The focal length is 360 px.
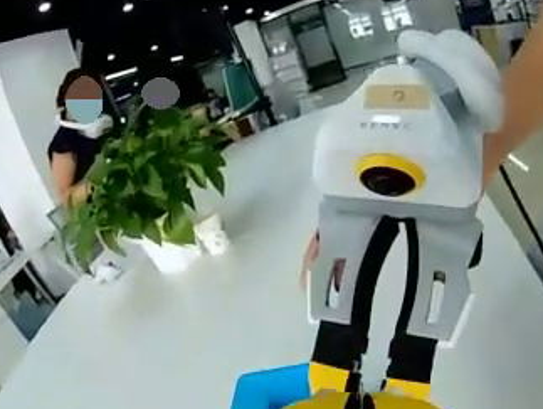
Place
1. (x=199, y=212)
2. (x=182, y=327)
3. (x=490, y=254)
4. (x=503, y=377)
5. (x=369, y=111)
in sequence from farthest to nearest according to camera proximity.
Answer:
(x=199, y=212) > (x=182, y=327) > (x=490, y=254) > (x=503, y=377) > (x=369, y=111)

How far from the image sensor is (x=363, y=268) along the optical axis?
16.8cm

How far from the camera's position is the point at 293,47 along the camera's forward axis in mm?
5098

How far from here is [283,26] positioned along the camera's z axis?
4987 mm

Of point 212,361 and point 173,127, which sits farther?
point 173,127

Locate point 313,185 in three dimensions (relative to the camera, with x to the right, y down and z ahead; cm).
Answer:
(9.8, -4.4, 83.5)

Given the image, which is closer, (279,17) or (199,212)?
(199,212)

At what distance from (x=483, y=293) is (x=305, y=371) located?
0.699 feet

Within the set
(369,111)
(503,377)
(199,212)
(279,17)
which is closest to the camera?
(369,111)

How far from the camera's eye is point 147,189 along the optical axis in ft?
1.91

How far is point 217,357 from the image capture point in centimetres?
44.2

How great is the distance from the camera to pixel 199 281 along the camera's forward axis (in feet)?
2.16

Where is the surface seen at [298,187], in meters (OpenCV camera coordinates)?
(0.065, -0.041, 0.866)

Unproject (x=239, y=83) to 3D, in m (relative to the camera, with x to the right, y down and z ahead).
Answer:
(-0.190, -0.638, 1.816)

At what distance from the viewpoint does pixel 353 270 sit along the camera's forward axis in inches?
6.67

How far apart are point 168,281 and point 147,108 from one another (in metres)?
0.35

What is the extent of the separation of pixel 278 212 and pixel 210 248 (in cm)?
16.9

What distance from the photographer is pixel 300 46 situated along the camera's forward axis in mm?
5069

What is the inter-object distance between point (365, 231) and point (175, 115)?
1.926ft

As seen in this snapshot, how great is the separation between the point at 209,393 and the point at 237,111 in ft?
5.25

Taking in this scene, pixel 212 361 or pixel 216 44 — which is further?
pixel 216 44

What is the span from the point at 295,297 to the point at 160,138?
0.40m

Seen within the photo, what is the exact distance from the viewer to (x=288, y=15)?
490.6 centimetres
